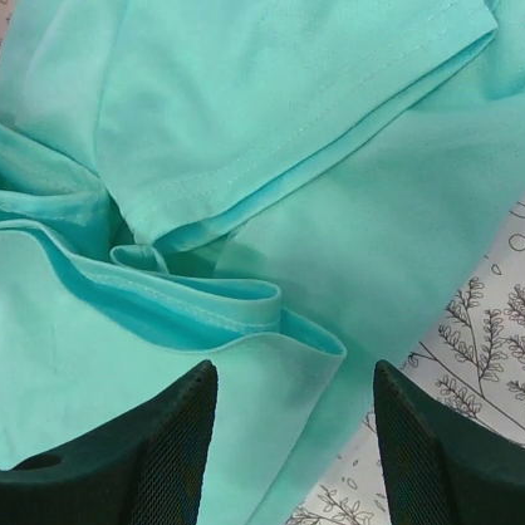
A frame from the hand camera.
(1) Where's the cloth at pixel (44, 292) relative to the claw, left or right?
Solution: Left.
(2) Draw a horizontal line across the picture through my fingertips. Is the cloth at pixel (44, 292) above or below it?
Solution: Above.
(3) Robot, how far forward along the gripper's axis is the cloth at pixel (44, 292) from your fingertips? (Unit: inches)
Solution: About 2.9 inches.
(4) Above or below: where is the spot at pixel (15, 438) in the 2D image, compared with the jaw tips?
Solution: Below.
